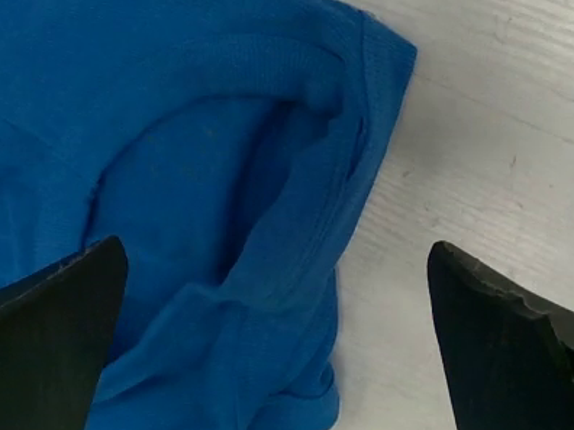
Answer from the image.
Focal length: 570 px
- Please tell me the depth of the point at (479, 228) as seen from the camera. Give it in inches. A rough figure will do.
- Maybe 9 in.
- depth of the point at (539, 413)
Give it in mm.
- Its depth is about 82 mm.
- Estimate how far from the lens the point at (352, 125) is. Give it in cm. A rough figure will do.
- Roughly 19 cm.
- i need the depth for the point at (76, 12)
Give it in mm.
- It's 221 mm away.
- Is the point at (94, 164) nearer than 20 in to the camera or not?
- yes
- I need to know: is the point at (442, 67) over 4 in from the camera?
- yes
